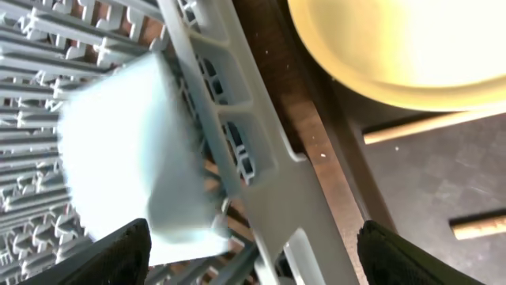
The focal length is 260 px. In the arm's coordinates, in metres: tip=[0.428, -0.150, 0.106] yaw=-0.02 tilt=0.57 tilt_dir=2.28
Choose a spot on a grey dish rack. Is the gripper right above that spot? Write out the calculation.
Grey dish rack: at (280, 194)
Going straight down, the gripper lands at: (269, 218)
Error right in the image ≈ -0.001 m
Error up in the image ≈ 0.006 m
Image right, in the arm's axes = (cos(yaw), sin(yaw)) = (cos(-0.02), sin(-0.02)) = (1.000, -0.020)
Image up, in the arm's axes = (-sin(yaw), cos(yaw)) = (0.020, 1.000)
Move = error right × image right + error up × image up = -0.001 × (1.000, -0.020) + 0.006 × (0.020, 1.000) = (-0.001, 0.006) m
New position = tip + move = (0.428, -0.150) + (-0.001, 0.006) = (0.427, -0.144) m
Distance to move = √((-0.001)² + 0.006²) = 0.006 m
Lined up (within 0.02 m)? 0.006 < 0.02, so yes
